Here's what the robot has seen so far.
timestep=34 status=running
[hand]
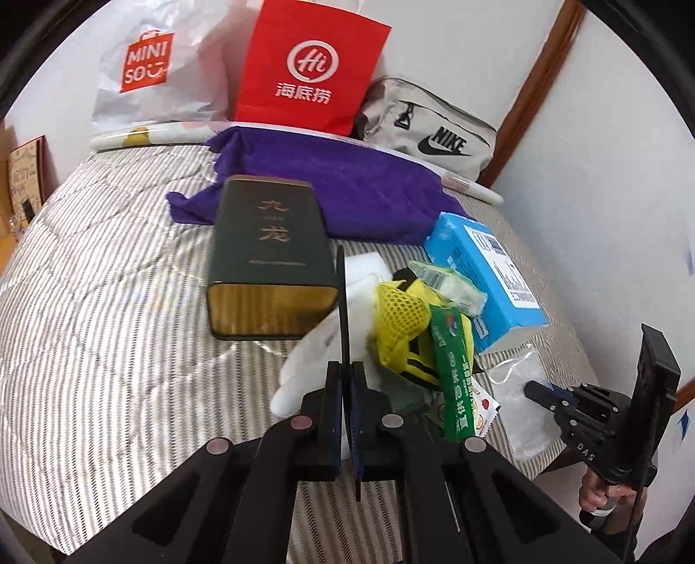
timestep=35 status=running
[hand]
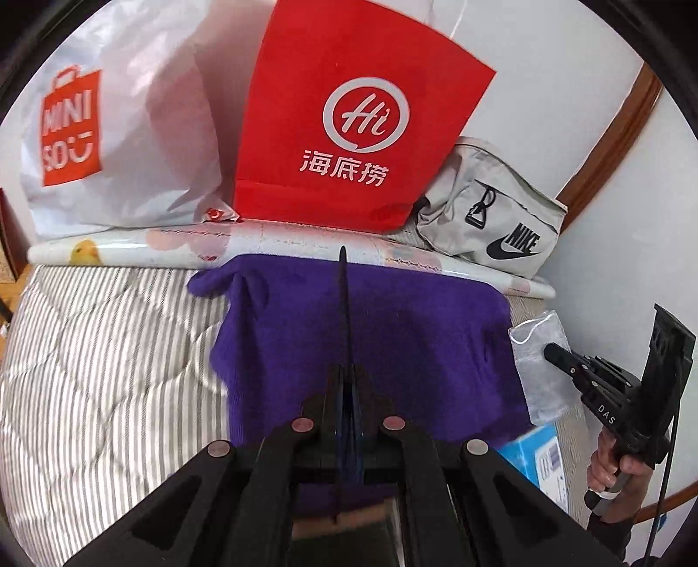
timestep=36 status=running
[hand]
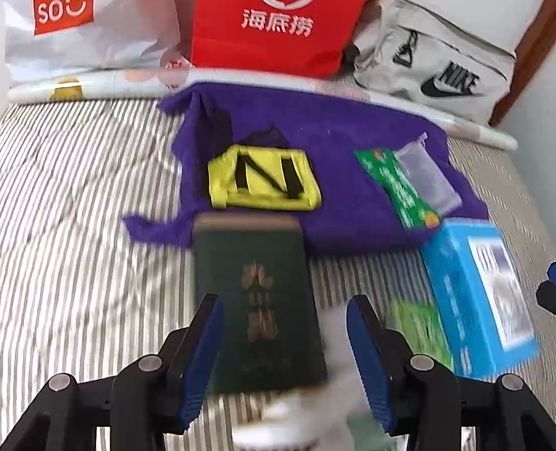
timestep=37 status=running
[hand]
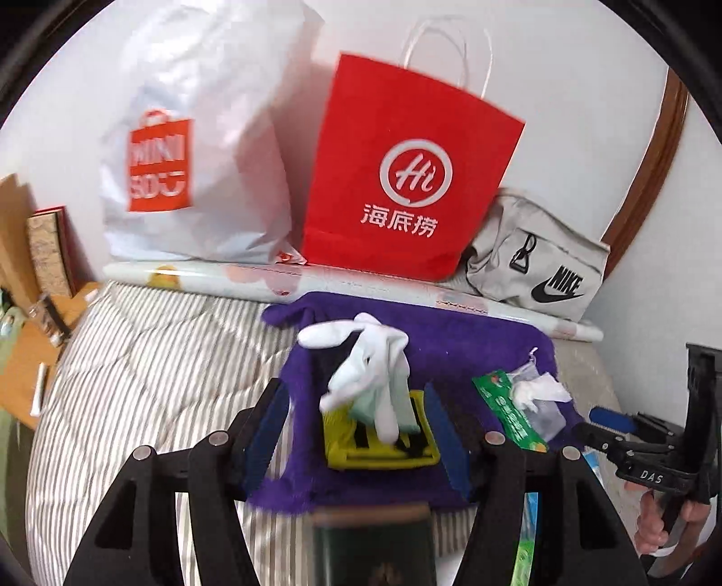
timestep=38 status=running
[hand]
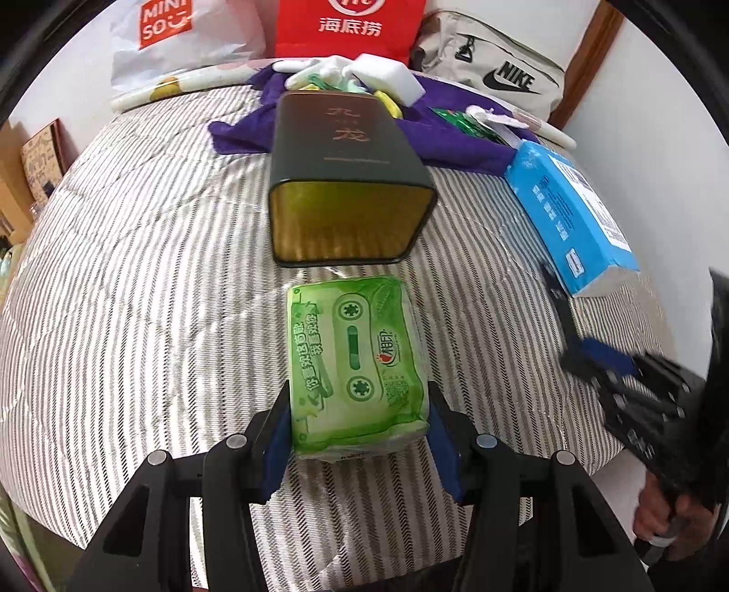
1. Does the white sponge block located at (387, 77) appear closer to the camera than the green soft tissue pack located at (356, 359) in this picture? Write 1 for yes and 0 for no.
0
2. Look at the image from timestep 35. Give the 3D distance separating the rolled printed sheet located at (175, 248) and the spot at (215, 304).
The distance from the rolled printed sheet located at (175, 248) to the spot at (215, 304) is 6.6 centimetres.
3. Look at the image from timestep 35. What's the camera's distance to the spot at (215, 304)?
The scene depth at the spot at (215, 304) is 22.9 centimetres.
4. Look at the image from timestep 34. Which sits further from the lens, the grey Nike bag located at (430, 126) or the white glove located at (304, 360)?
Comparing how far the white glove located at (304, 360) and the grey Nike bag located at (430, 126) are from the camera, the farther is the grey Nike bag.
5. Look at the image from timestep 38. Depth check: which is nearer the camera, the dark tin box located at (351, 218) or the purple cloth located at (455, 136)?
The nearer to the camera, of the dark tin box located at (351, 218) and the purple cloth located at (455, 136), is the dark tin box.
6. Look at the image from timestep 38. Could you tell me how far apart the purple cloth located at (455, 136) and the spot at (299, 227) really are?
Taking depth into account, the purple cloth located at (455, 136) and the spot at (299, 227) are 18.4 centimetres apart.
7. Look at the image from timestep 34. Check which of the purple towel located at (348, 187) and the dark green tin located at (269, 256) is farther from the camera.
In terms of distance to the camera, between the purple towel located at (348, 187) and the dark green tin located at (269, 256) the larger belongs to the purple towel.
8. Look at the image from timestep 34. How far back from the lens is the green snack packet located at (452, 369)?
The green snack packet located at (452, 369) is at a depth of 15.8 centimetres.
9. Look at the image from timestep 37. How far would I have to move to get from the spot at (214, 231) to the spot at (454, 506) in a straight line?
The direct distance between the spot at (214, 231) and the spot at (454, 506) works out to 35.3 centimetres.
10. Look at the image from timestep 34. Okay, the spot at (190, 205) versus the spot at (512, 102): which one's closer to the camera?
Depth-wise, of the spot at (190, 205) and the spot at (512, 102), the nearer is the spot at (190, 205).
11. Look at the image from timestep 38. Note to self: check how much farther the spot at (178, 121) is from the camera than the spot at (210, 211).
The extra depth of the spot at (178, 121) over the spot at (210, 211) is 4.9 centimetres.
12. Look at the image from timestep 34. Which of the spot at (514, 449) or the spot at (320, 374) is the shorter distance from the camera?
Of the spot at (514, 449) and the spot at (320, 374), the lower depth value goes to the spot at (320, 374).
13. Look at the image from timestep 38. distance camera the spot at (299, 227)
The spot at (299, 227) has a depth from the camera of 12.9 centimetres.
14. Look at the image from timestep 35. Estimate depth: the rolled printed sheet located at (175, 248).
The distance between the lens and the rolled printed sheet located at (175, 248) is 20.6 centimetres.
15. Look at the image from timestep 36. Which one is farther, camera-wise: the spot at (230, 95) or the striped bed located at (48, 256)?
Of the spot at (230, 95) and the striped bed located at (48, 256), the camera is farther from the spot at (230, 95).
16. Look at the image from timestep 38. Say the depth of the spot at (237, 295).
The spot at (237, 295) has a depth from the camera of 14.3 centimetres.
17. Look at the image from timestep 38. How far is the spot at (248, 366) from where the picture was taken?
The spot at (248, 366) lies at roughly 12.9 centimetres from the camera.
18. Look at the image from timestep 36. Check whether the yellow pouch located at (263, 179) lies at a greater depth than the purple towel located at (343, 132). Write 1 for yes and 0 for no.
0
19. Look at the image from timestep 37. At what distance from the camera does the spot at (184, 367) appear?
The spot at (184, 367) has a depth from the camera of 23.0 centimetres.
